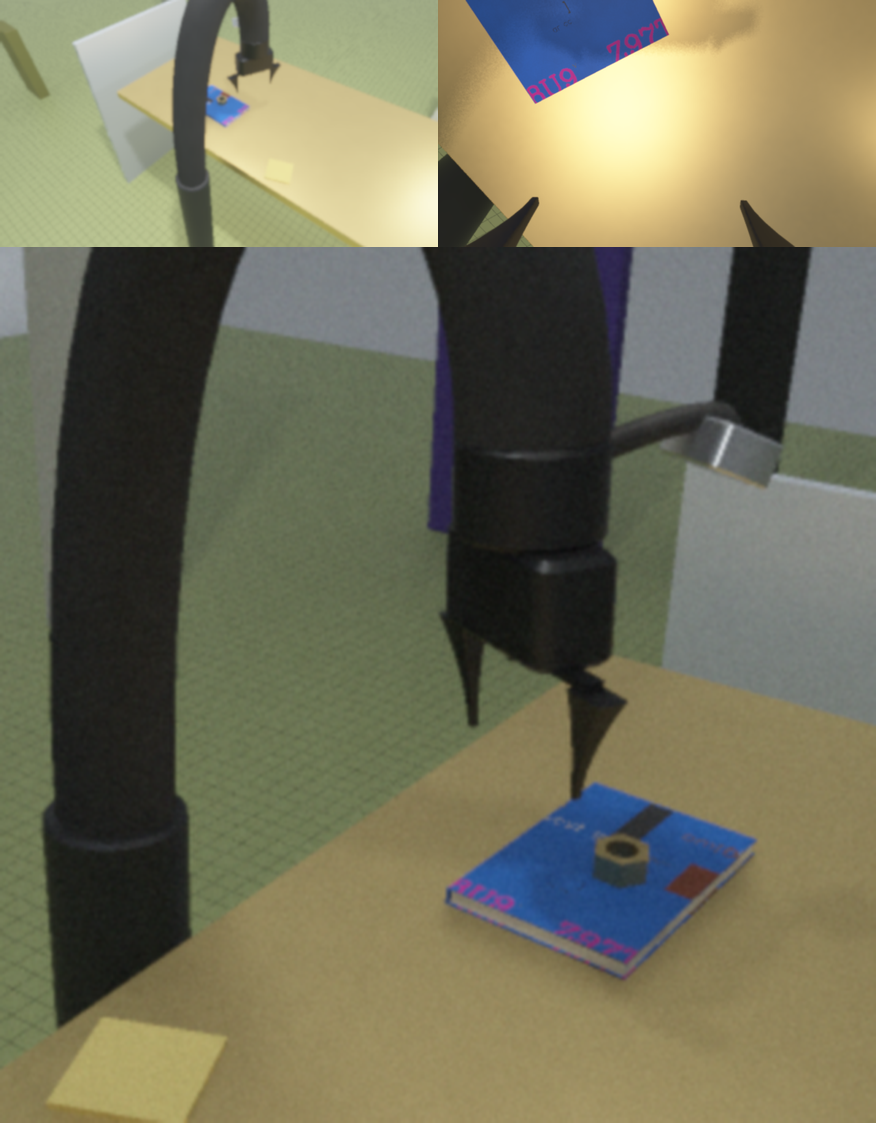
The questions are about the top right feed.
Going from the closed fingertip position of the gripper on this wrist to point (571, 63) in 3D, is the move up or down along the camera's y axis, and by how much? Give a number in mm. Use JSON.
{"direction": "up", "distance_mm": 85}

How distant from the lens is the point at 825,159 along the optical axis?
1.046ft

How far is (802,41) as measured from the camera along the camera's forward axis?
278 millimetres

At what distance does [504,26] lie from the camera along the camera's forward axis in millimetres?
252

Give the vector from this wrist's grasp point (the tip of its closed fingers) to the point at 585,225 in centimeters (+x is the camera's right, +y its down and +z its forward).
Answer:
(-6.1, 6.2, 16.9)

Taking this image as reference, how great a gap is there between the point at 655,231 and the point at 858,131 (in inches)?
8.37

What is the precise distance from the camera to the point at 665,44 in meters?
0.273

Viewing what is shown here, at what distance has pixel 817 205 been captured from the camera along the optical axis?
0.338 metres

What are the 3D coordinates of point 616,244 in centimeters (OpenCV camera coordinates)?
(-4.0, 12.2, 34.3)

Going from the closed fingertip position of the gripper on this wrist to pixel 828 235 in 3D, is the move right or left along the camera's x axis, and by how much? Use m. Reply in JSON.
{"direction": "right", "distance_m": 0.187}

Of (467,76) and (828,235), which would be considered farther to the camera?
(828,235)

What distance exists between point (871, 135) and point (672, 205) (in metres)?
0.195

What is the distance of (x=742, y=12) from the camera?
10.52 inches

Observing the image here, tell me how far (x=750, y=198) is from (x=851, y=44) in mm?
163

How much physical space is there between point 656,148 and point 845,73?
0.175 metres

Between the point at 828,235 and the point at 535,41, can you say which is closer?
the point at 535,41

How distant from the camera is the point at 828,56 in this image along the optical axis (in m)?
0.283

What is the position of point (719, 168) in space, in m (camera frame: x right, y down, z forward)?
(0.058, 0.042, 0.317)

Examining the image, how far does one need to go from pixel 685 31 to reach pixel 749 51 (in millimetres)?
56

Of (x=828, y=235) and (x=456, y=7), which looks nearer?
(x=456, y=7)

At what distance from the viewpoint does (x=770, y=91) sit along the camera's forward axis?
0.292m

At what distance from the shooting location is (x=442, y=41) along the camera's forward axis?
0.264 m

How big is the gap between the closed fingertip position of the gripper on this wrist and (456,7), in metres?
0.211

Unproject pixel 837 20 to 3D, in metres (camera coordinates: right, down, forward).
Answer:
(0.145, -0.083, 0.273)

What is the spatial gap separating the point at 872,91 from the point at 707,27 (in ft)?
0.519
